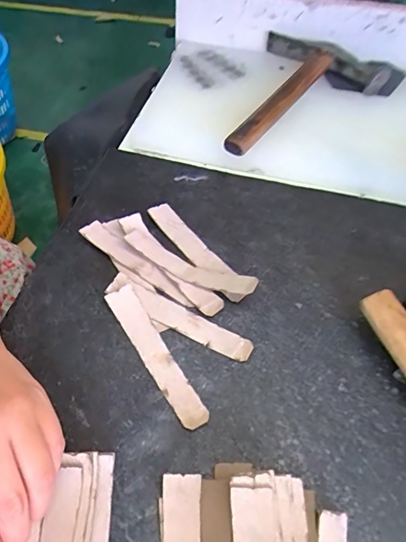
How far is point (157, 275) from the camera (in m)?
0.334
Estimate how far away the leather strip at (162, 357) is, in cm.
29.6
